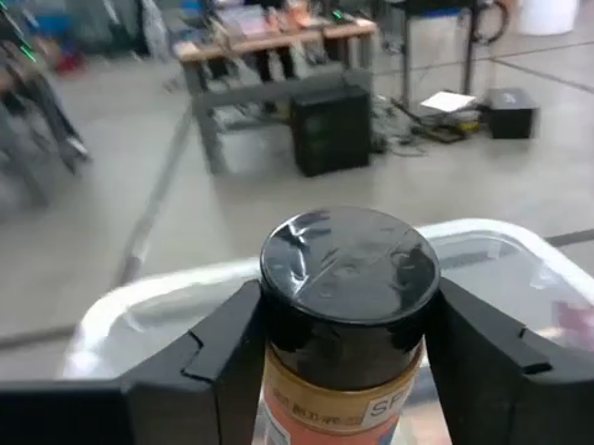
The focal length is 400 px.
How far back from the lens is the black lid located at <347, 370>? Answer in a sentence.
The camera sees the black lid located at <347, 370> at a depth of 9 cm.
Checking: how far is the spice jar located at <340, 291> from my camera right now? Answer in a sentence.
In this image, the depth of the spice jar located at <340, 291> is roughly 9 cm.
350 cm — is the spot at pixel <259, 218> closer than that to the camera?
yes
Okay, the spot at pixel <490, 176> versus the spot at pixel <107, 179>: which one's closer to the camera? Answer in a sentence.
Of the spot at pixel <490, 176> and the spot at pixel <107, 179>, the lower depth value goes to the spot at pixel <490, 176>.
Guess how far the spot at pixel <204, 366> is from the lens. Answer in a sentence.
In camera coordinates, the spot at pixel <204, 366> has a depth of 6 cm.
